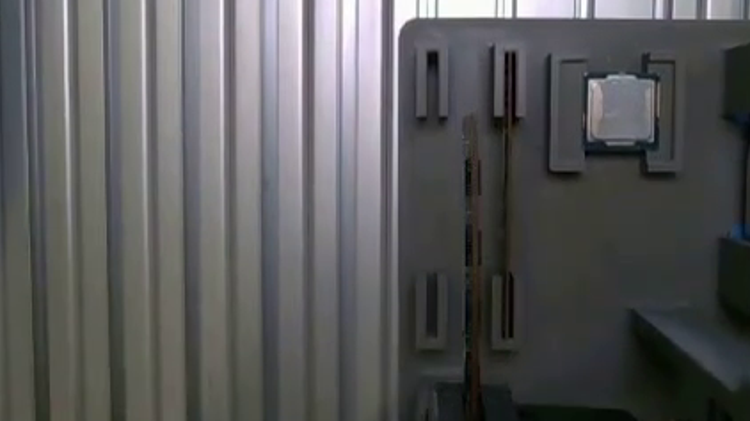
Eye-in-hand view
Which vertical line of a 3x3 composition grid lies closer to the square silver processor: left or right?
right
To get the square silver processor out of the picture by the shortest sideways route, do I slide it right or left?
right
